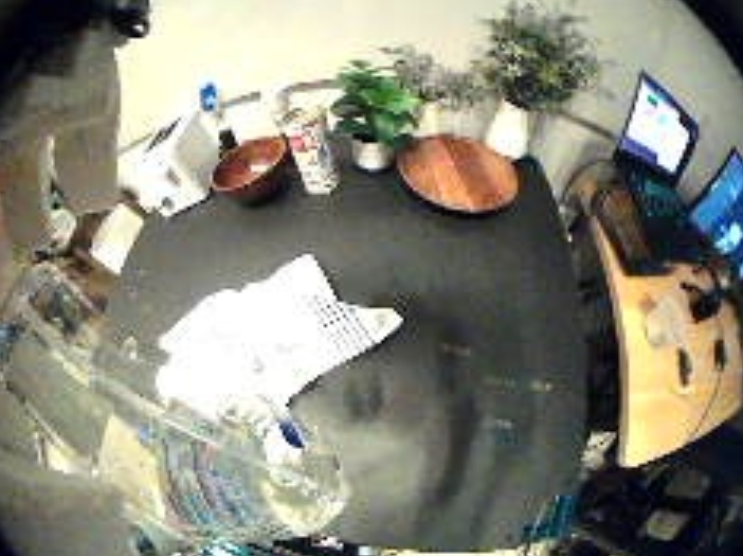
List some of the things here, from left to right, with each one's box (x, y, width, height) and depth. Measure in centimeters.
- brown wooden bowl: [213, 137, 76, 66], 49.1 cm
- green potted plant: [330, 60, 89, 112], 34.0 cm
- round wooden plate: [397, 137, 121, 76], 43.8 cm

